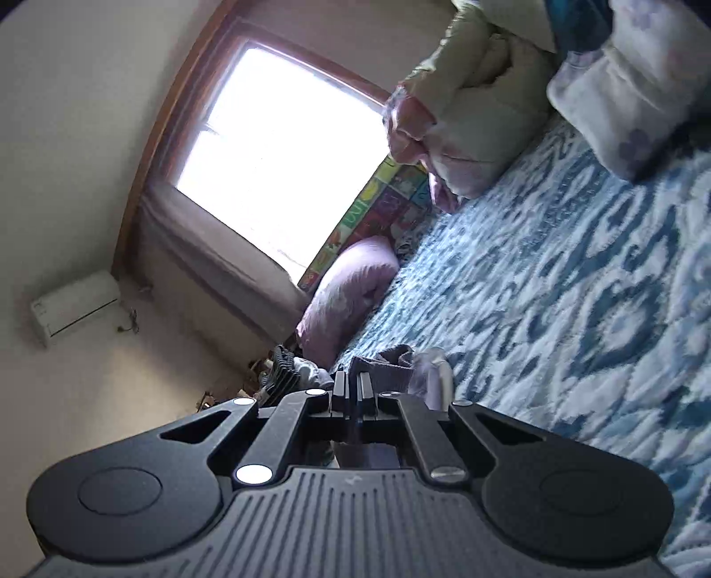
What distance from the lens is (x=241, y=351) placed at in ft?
7.984

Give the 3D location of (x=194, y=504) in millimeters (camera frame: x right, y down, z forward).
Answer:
(-27, 35, 44)

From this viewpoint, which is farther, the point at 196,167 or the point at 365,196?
the point at 196,167

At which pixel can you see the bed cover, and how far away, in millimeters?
(578, 289), 240 millimeters

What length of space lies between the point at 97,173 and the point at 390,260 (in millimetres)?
1973

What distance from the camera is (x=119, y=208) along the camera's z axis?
6.649 ft

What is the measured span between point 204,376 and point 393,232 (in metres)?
1.702

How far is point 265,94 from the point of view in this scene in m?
1.797

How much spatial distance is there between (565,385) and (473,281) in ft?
1.148

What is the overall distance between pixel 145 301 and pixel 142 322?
0.818 ft

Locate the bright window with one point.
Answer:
(276, 147)

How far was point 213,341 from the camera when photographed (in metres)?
2.479

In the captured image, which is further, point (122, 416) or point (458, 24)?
point (122, 416)

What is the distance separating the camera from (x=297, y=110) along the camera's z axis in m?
1.805

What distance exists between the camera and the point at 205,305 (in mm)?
2326

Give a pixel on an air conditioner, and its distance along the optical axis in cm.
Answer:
(76,307), 180.8 cm

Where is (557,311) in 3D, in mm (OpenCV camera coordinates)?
(184, 9, 255)

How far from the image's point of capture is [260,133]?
1.896m

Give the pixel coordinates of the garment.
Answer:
(393, 363)

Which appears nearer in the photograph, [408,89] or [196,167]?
[408,89]

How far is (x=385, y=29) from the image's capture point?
143.3 centimetres
